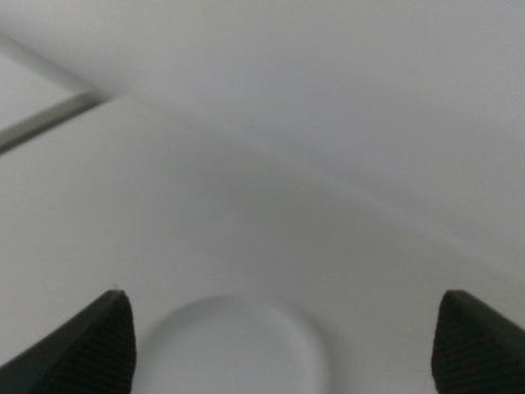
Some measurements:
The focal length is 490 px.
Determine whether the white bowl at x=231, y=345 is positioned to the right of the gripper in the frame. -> Nope.
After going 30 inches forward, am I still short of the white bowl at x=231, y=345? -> Nope.
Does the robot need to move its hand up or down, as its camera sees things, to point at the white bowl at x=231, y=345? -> down
